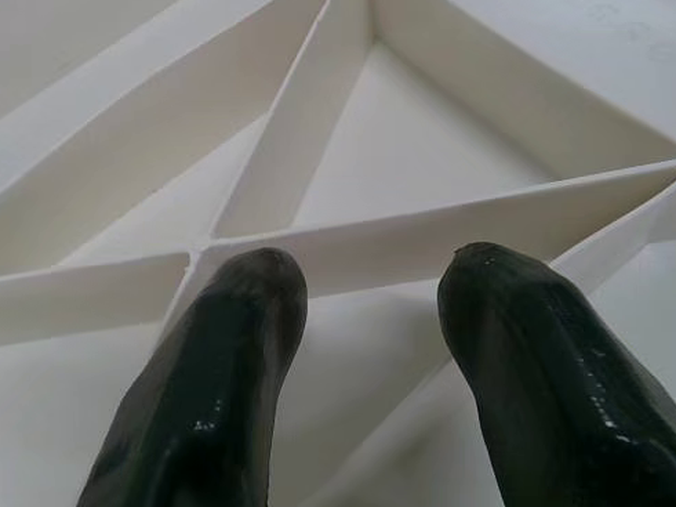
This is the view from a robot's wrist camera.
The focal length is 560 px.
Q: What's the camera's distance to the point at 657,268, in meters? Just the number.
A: 0.118
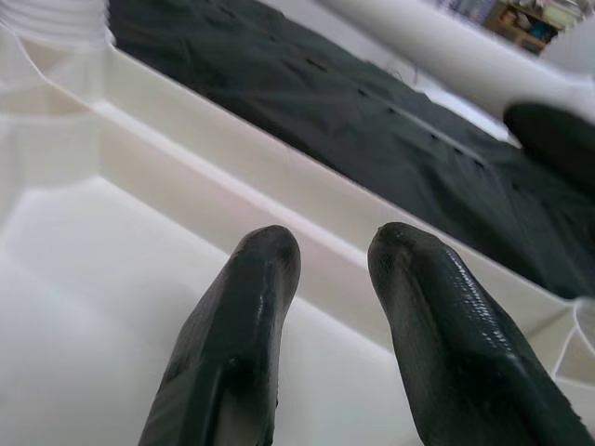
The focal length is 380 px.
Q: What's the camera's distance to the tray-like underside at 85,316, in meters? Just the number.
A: 0.139
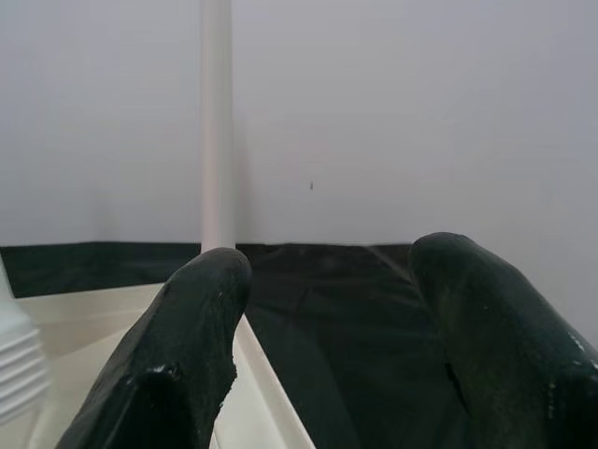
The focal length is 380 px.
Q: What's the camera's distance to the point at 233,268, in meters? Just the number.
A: 0.085
